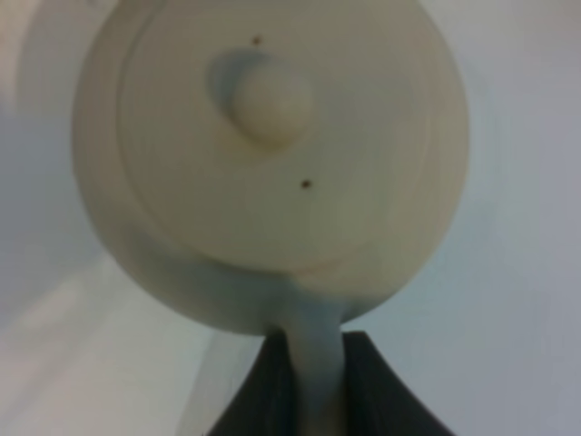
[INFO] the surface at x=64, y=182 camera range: 200 mm.
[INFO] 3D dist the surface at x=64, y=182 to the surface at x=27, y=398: 94 mm.
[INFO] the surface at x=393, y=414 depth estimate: 84 mm.
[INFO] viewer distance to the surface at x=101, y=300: 244 mm.
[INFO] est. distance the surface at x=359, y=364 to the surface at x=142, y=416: 251 mm.
